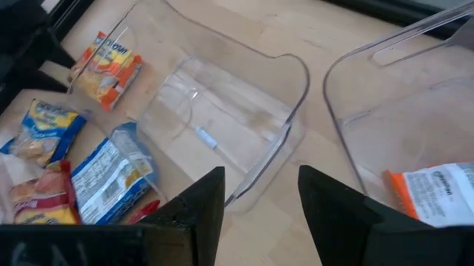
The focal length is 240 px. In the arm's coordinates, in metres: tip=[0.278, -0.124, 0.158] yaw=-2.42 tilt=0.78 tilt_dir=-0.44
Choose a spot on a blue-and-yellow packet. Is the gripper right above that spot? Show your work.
Blue-and-yellow packet: at (52, 124)
Going straight down, the gripper lands at: (304, 199)
Error right in the image ≈ -0.399 m
Error up in the image ≈ 0.129 m
Image right, in the arm's axes = (cos(yaw), sin(yaw)) = (cos(-2.42), sin(-2.42)) = (-0.751, -0.661)
Image up, in the arm's axes = (-sin(yaw), cos(yaw)) = (0.661, -0.751)
Move = error right × image right + error up × image up = -0.399 × (-0.751, -0.661) + 0.129 × (0.661, -0.751) = (0.385, 0.167) m
Goal = tip + move = (0.278, -0.124) + (0.385, 0.167) = (0.663, 0.043) m
Length of the move = √(0.385² + 0.167²) = 0.420 m
Lined up (within 0.02 m)? 0.420 ≥ 0.02, so no
